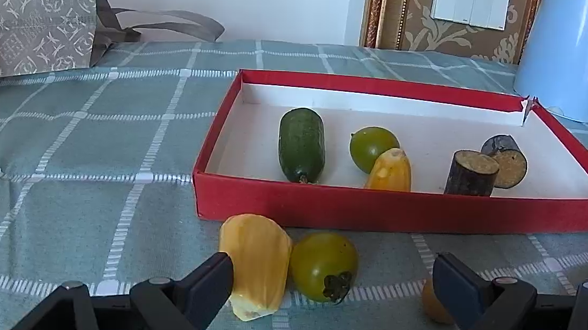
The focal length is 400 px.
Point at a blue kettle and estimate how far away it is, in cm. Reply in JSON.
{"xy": [581, 38], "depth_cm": 46.3}
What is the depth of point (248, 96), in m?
0.378
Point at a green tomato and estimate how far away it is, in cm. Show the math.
Pixel: (324, 266)
Opposite edges: (321, 303), (326, 232)
Span in pixels = √((326 − 321)² + (303 − 232)²) = 71 px
True span ≈ 3.4 cm
Depth = focal length × true span / span in pixels = 400 × 3.4 / 71 = 19.2 cm
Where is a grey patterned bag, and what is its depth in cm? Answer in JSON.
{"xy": [18, 22], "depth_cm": 35.8}
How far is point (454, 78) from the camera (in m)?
0.558
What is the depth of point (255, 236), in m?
0.180
